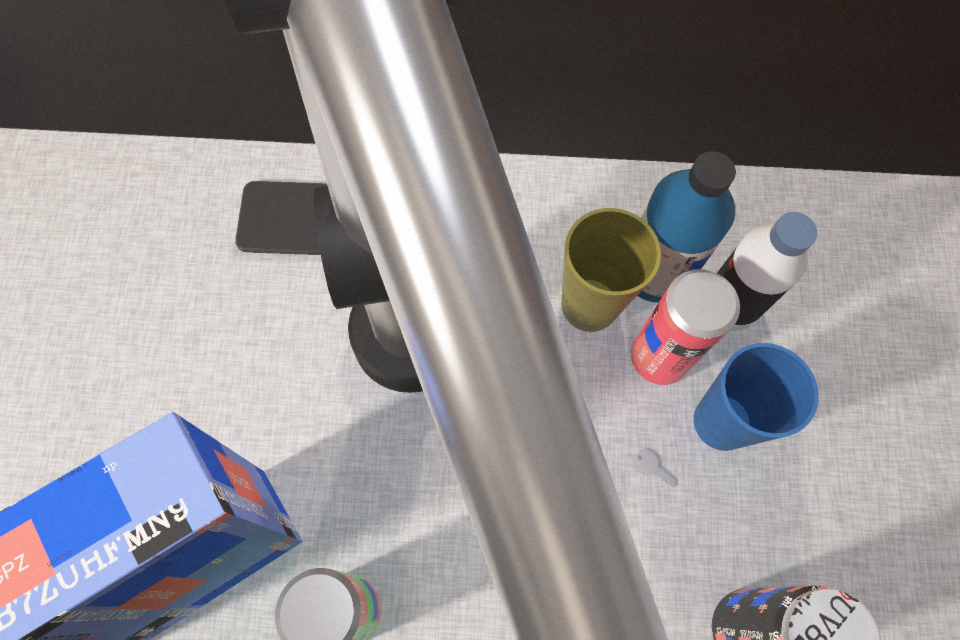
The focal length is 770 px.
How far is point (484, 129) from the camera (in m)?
0.288
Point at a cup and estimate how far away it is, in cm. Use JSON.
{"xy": [607, 265], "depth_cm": 66.5}
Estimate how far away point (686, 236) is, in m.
0.575
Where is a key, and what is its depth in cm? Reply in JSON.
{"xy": [650, 466], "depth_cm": 63.8}
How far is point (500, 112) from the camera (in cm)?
159.2
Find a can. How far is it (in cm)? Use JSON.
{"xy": [327, 607], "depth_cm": 47.2}
